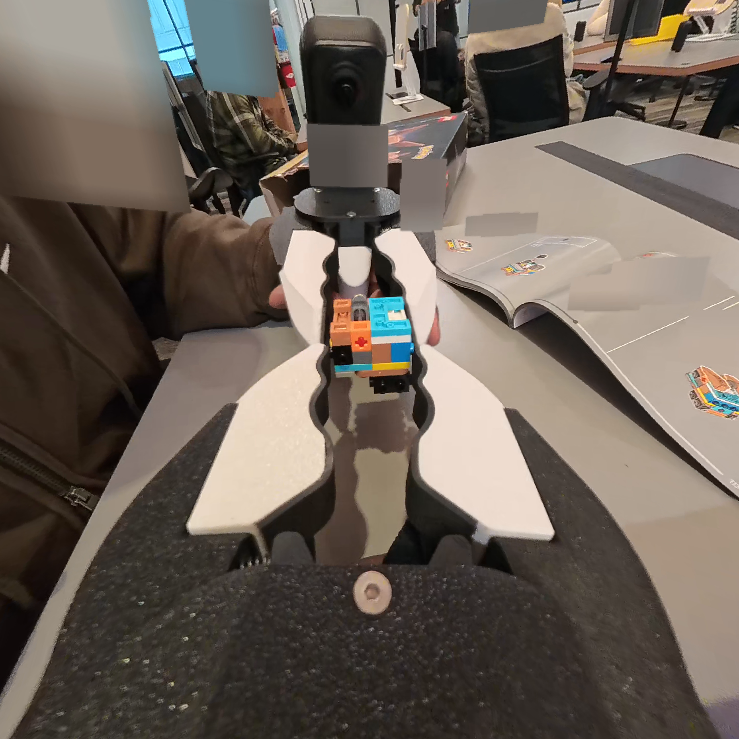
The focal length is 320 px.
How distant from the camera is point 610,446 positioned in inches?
7.46

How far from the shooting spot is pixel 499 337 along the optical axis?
0.27m

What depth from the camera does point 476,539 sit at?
64 mm

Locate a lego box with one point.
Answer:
[429, 147]

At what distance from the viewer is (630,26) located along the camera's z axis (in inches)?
54.83

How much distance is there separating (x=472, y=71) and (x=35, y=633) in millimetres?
2406

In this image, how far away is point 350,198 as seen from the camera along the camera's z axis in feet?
0.71

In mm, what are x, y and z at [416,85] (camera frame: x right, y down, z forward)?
(284, -1716, 1923)

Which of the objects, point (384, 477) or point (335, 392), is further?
point (335, 392)

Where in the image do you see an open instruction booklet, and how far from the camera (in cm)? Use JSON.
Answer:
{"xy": [610, 337], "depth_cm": 20.9}

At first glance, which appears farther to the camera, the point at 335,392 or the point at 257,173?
the point at 257,173

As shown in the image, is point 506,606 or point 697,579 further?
point 697,579

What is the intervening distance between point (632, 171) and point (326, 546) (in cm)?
60.1

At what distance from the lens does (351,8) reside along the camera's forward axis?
14.527 ft

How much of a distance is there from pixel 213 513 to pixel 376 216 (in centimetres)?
19.0

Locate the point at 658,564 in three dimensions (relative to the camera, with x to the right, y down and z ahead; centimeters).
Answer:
(13.5, 9.0, 14.8)

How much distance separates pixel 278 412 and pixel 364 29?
0.20 meters

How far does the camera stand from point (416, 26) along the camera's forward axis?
120.51 inches

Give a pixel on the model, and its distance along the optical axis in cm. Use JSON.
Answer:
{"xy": [371, 342], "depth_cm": 12.7}

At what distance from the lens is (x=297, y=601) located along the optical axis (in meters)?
0.05
